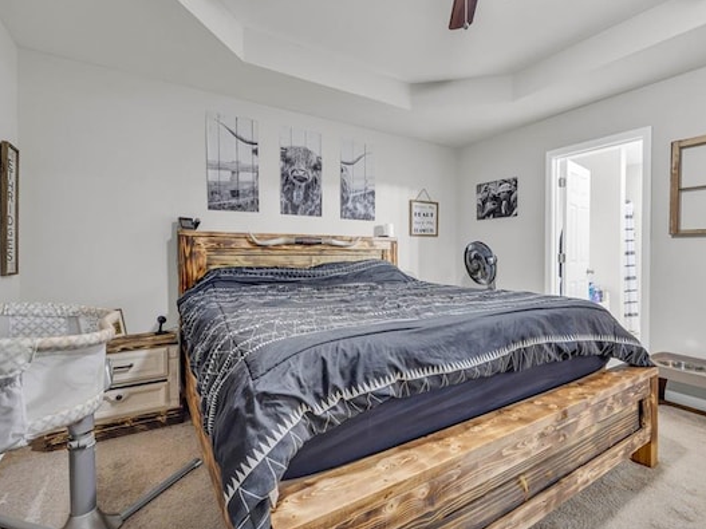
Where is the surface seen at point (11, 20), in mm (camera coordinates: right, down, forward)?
(-1958, -1406, 2256)

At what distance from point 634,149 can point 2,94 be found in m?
6.25

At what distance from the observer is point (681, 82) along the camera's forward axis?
259cm

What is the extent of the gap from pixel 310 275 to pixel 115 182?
5.12 feet

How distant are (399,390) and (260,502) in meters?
0.48

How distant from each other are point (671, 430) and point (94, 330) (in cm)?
317

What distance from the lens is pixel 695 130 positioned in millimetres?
2524

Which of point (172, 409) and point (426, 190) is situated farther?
point (426, 190)

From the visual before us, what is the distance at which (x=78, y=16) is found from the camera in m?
2.21

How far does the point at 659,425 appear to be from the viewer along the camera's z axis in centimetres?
227

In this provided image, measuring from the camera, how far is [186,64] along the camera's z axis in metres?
2.72

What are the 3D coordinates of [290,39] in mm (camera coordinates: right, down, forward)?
(-457, -1665, 2768)

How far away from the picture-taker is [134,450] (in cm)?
217

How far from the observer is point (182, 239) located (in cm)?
287

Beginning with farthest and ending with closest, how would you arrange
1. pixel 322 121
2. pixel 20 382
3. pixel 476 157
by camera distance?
pixel 476 157 > pixel 322 121 > pixel 20 382

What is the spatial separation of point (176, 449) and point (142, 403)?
452 mm

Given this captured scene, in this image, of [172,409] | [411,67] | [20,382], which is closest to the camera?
[20,382]

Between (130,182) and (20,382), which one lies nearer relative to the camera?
(20,382)

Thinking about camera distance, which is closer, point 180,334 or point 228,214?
point 180,334

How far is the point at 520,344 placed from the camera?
4.73ft

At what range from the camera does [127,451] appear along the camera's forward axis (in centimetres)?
216

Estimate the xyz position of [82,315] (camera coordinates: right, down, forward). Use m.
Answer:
(-1.15, 0.22, 1.66)

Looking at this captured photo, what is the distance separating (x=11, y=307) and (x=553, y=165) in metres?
4.00
